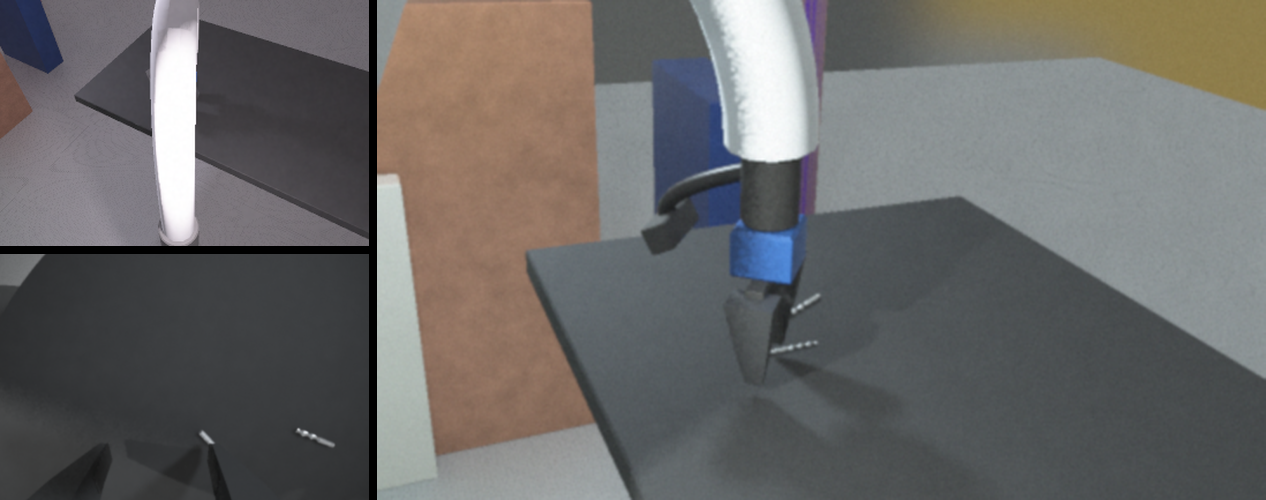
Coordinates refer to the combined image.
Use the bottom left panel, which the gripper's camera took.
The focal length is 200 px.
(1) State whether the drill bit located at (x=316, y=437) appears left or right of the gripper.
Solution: Right.
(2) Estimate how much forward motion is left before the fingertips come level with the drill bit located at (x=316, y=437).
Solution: Roughly 1.0 cm.
